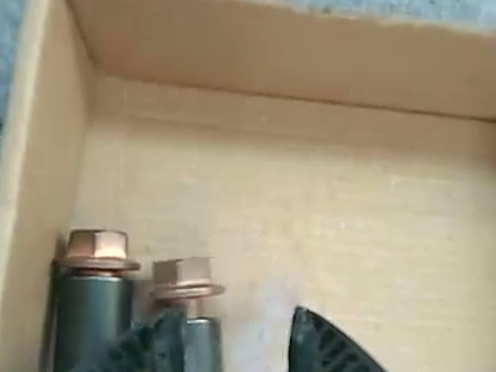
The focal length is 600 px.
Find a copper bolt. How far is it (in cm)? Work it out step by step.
Location: (95, 249)
Edge pixels: (99, 273), (101, 230)
Span in the image = √((101 − 99)² + (273 − 230)²) = 43 px
Actual span ≈ 1.1 cm
Depth = focal length × actual span / span in the image = 600 × 1.1 / 43 = 15.3 cm
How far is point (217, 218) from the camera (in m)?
0.167
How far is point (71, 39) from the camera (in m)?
0.137
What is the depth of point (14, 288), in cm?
11.4
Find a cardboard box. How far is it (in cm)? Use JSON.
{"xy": [428, 182], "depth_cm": 17.8}
